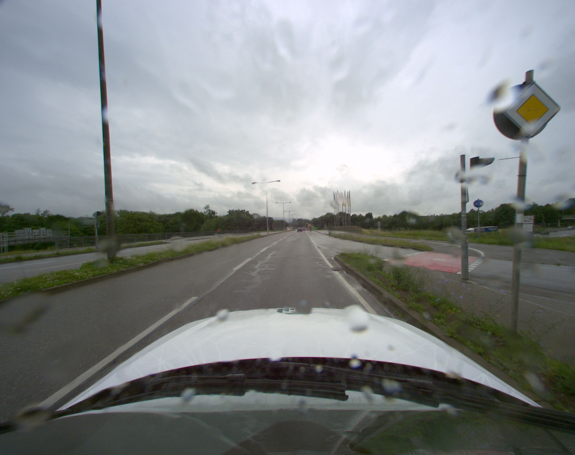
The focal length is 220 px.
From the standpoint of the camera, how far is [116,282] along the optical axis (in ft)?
19.8

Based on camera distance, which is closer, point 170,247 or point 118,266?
point 118,266

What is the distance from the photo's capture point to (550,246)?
12.7 meters

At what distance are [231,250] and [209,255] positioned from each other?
2247 millimetres

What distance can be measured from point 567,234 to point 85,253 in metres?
36.8

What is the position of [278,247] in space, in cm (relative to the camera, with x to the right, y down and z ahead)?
(-97, 152, 1555)

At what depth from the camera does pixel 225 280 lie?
612cm

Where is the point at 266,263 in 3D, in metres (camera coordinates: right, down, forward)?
(-1.02, 1.51, 8.95)

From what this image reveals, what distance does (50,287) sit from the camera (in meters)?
5.05

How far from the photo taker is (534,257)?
411 inches

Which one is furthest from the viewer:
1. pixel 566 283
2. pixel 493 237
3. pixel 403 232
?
pixel 403 232

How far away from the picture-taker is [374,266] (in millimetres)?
7217

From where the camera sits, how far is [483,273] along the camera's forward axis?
282 inches

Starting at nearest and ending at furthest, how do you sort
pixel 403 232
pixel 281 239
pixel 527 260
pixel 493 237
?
pixel 527 260 < pixel 493 237 < pixel 281 239 < pixel 403 232

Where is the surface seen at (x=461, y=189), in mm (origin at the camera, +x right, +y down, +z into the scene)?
(4831, -1030, 6124)

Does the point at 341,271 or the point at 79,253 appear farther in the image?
the point at 79,253

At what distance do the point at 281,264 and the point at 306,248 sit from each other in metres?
6.55

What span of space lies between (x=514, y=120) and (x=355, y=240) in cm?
2128

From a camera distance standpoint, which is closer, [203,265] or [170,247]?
[203,265]

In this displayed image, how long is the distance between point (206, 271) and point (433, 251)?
13678 mm

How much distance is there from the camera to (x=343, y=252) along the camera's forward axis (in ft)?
35.3

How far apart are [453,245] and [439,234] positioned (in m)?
7.14

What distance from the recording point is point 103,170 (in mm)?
7521
